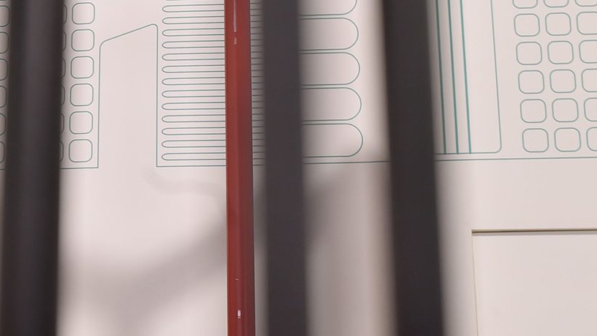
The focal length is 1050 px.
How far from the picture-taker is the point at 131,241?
110 inches

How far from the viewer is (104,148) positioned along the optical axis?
2.86 meters

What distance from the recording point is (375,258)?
2429mm

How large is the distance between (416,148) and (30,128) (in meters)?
0.74

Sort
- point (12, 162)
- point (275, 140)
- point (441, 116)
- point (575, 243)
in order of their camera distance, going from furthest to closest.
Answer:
point (575, 243)
point (441, 116)
point (12, 162)
point (275, 140)

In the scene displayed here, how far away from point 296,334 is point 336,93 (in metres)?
1.37

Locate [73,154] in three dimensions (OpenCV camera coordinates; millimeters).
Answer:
(-613, -41, 2848)

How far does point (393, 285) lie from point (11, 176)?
752mm

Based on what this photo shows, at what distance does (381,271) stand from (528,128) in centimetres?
85

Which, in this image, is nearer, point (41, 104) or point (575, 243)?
point (41, 104)

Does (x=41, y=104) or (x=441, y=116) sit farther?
(x=441, y=116)

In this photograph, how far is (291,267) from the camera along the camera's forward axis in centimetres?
161

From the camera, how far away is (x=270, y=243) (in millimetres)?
1625

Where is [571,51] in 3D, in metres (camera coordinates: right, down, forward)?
(0.72, -0.30, 3.00)

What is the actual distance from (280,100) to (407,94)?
21.6 inches

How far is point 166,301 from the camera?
108 inches

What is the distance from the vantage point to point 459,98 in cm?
295

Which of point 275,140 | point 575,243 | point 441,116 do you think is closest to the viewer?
point 275,140

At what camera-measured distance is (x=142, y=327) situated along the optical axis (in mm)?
2709

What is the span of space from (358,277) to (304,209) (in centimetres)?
95

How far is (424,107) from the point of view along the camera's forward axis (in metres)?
2.13

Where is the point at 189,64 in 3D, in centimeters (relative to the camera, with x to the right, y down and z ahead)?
(-30, -29, 293)

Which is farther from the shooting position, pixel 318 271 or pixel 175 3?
pixel 175 3
